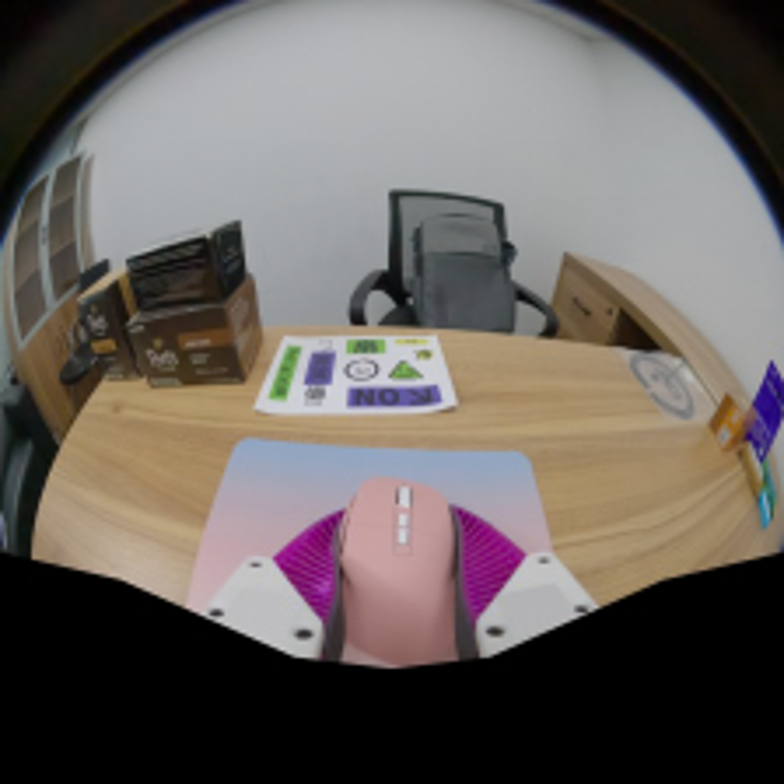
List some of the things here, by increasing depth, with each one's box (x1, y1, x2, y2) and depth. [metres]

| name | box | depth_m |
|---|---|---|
| black box | [126, 220, 245, 312] | 0.235 |
| brown cardboard box | [126, 276, 262, 388] | 0.279 |
| white sticker sheet | [256, 336, 458, 416] | 0.334 |
| wooden cabinet | [553, 252, 742, 402] | 0.856 |
| gray backpack | [413, 214, 514, 332] | 0.891 |
| wooden drawer cabinet | [553, 266, 620, 343] | 0.927 |
| black office chair | [350, 189, 560, 336] | 0.938 |

